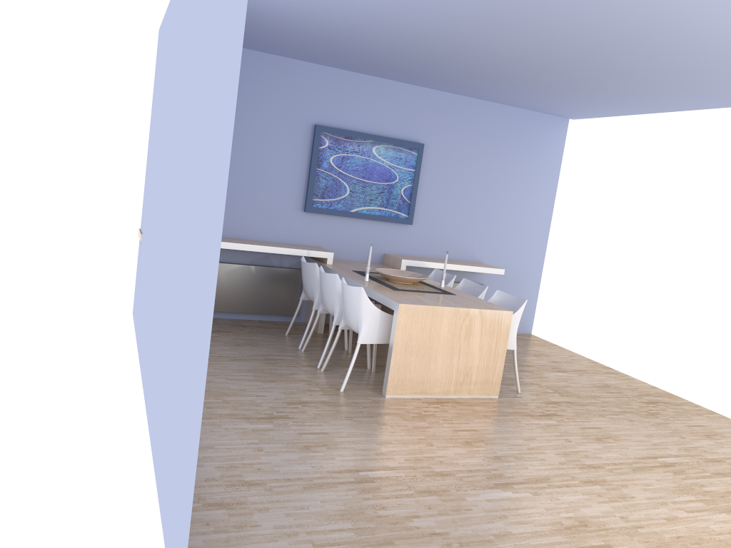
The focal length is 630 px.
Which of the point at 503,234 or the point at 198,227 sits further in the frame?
the point at 503,234

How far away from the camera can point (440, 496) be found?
10.7 feet

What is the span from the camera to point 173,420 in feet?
8.45

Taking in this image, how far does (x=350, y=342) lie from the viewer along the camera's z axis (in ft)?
19.1

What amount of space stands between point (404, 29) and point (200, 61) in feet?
7.83

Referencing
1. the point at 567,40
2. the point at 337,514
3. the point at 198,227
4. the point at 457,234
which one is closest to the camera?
the point at 198,227

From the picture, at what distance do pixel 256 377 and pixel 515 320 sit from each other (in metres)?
2.14

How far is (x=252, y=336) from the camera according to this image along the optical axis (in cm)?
597

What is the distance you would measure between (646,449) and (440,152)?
3.92 metres

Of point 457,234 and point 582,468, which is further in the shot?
point 457,234

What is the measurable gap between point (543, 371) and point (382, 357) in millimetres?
1632

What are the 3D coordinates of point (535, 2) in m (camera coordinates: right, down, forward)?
(0.98, -1.57, 3.65)

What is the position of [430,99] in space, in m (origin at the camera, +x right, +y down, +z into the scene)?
(0.71, -1.92, 6.97)

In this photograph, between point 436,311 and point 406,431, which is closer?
point 406,431

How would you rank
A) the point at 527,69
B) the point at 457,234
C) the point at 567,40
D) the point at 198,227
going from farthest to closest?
the point at 457,234 > the point at 527,69 > the point at 567,40 > the point at 198,227

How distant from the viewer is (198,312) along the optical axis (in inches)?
84.9

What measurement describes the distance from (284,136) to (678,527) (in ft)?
15.9

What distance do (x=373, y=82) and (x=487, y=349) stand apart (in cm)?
326

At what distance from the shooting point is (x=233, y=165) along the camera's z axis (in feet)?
20.7

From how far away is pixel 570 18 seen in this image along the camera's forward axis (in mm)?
3867

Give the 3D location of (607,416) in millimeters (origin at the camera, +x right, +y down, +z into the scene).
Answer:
(1917, 1130, 5021)

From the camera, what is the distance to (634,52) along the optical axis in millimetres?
4401

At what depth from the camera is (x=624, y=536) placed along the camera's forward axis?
3.10m
